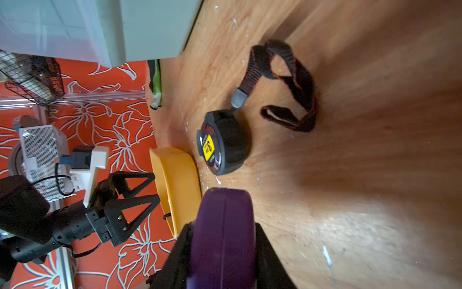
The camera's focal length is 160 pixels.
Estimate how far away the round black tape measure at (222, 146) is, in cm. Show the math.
True size: about 6.0 cm
Edges: (206, 113), (234, 170)
Size in the image = sqrt((234 - 206)^2 + (170 - 113)^2) = 64 px
Distance from the camera = focal length * true size / size in the image = 160 * 6.0 / 64 = 15.0 cm
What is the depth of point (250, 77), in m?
0.14
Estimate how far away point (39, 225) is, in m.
0.26
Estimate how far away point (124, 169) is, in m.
0.81
